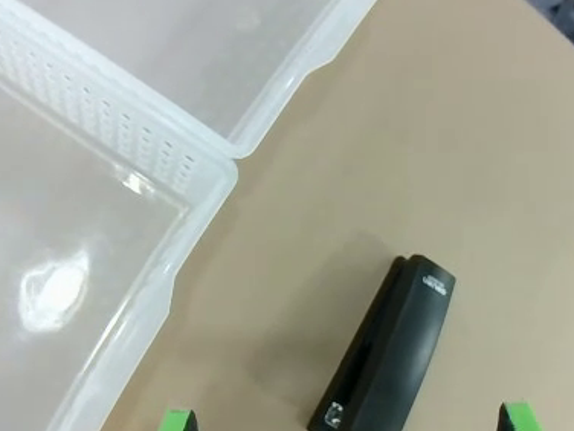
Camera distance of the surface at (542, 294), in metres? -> 0.360
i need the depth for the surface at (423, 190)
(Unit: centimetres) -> 35.0
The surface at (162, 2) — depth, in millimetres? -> 328
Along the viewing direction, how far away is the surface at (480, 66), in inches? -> 15.0
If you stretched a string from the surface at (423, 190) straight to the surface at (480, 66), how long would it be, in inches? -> 4.4
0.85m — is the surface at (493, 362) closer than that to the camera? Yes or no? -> Yes
